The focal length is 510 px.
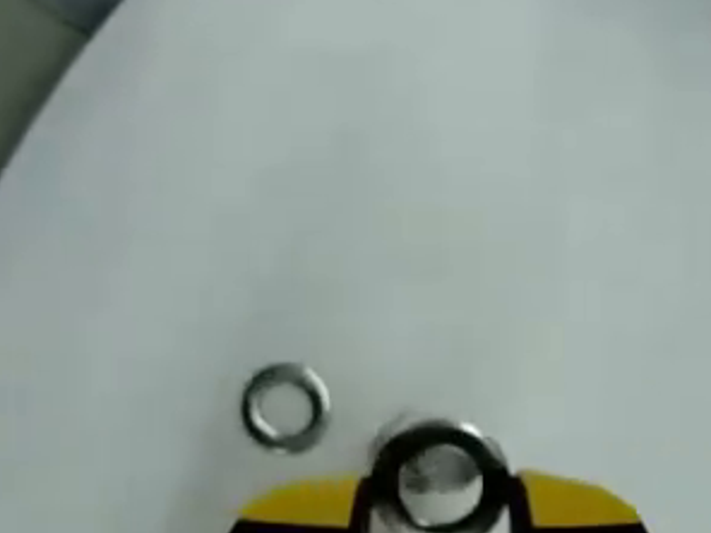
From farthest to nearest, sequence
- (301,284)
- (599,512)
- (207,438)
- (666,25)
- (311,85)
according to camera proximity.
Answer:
(666,25) > (311,85) > (301,284) > (207,438) > (599,512)

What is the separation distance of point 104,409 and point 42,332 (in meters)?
0.048

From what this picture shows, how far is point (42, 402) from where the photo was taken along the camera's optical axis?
0.190 m

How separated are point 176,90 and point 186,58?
21 millimetres

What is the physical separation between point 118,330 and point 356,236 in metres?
0.112

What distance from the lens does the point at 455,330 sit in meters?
0.207

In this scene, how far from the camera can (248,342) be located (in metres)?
0.202

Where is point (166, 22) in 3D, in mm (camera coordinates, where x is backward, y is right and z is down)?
(-252, -111, -136)

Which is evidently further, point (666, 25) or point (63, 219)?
point (666, 25)

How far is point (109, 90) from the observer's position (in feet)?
0.779

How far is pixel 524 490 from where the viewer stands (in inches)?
3.81

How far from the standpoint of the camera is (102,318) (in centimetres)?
20.2

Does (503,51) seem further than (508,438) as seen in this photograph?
Yes

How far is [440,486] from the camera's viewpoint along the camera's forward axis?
0.434 feet

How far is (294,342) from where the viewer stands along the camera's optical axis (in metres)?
0.203

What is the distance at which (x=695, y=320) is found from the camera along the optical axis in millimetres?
212

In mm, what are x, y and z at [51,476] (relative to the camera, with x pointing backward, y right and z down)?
(-180, -136, 91)

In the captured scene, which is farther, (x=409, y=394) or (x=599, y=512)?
(x=409, y=394)

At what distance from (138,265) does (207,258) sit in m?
0.033

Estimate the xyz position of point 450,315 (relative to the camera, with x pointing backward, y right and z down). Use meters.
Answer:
(-0.209, 0.039, 0.021)

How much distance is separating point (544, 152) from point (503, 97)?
1.45 inches

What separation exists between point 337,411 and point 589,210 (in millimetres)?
151

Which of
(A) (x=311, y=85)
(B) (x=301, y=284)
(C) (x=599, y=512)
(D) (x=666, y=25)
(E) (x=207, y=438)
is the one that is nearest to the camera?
(C) (x=599, y=512)
